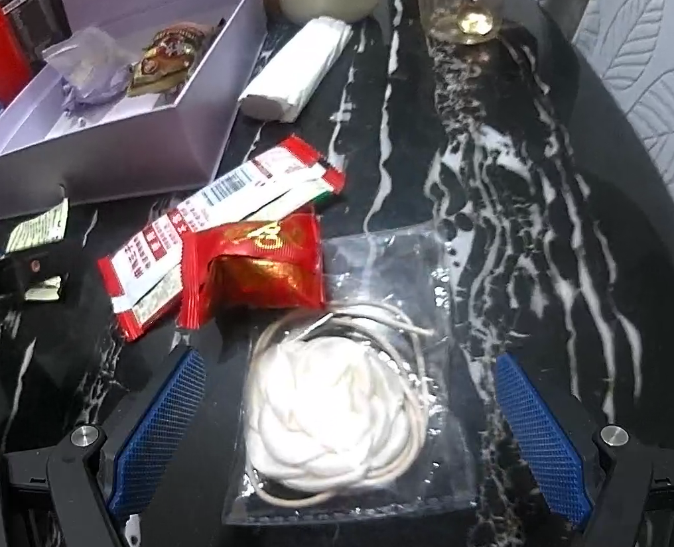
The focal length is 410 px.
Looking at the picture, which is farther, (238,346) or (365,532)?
(238,346)

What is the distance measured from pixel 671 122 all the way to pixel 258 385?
33.1 cm

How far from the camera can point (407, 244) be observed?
0.607 feet

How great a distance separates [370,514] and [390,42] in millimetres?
337

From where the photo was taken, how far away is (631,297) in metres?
0.154

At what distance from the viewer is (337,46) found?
0.288 meters

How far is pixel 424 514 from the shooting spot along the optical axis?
0.407 feet

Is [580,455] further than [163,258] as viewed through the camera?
No

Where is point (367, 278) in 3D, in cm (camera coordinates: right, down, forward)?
(1.3, 0.2, 17.4)

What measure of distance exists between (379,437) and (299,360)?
0.136 feet

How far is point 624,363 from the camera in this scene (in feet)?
0.456

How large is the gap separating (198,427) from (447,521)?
0.102m

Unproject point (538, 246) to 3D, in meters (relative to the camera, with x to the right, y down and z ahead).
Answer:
(0.096, -0.011, 0.177)

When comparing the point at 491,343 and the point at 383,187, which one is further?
the point at 383,187

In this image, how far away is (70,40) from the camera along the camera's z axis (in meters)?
0.261

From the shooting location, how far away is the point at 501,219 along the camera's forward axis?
18.9cm

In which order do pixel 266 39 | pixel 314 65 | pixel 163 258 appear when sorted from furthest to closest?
1. pixel 266 39
2. pixel 314 65
3. pixel 163 258

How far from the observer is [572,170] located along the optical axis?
0.201 m

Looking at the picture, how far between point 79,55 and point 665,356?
17.73 inches

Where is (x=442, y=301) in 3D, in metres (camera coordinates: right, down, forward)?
(0.044, 0.012, 0.167)

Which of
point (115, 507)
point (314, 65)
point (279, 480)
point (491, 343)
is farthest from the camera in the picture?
point (314, 65)

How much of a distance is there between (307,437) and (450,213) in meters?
0.127

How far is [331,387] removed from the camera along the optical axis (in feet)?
0.452
